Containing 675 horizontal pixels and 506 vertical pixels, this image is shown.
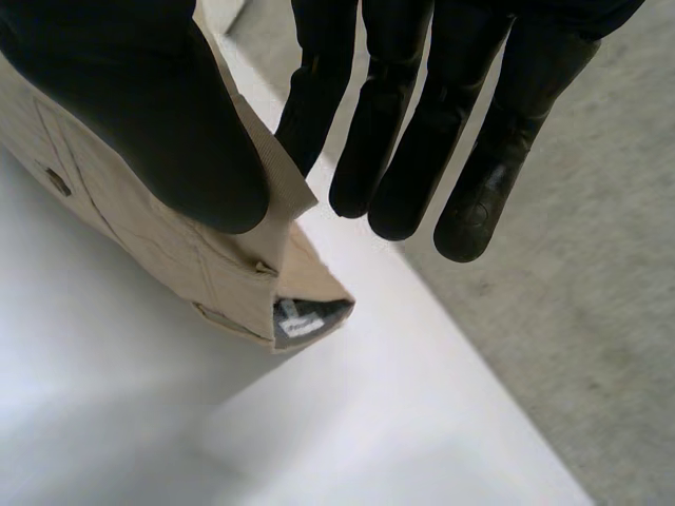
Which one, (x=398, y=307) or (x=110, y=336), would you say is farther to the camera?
(x=398, y=307)

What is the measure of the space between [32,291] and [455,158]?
1.964 ft

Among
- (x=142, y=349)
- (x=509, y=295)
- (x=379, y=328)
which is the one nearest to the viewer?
(x=142, y=349)

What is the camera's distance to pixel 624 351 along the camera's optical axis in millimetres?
561

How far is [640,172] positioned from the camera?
546mm

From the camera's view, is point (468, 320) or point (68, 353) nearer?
point (68, 353)

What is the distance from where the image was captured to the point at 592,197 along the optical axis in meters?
0.578

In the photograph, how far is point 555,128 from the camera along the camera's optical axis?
1.967 ft

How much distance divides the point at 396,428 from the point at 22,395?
297 millimetres

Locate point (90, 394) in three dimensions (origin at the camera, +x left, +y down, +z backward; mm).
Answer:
(137, 82, -232)

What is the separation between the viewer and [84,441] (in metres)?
0.215

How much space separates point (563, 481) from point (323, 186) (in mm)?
556

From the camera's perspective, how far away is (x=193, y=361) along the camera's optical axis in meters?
0.292

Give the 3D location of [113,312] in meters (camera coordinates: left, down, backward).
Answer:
(0.147, 0.042, -0.275)

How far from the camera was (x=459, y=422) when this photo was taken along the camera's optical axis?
0.477 meters

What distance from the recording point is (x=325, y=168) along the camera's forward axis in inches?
30.45

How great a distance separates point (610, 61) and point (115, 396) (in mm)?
689

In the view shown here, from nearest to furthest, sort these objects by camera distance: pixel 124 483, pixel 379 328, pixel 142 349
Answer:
pixel 124 483 < pixel 142 349 < pixel 379 328

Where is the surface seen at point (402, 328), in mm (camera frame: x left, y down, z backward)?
(-88, 102, -537)

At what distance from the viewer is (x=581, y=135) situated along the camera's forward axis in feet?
1.909

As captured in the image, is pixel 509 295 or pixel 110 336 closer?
pixel 110 336

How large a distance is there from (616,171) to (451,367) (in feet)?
1.144

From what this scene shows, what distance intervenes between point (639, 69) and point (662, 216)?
198 mm
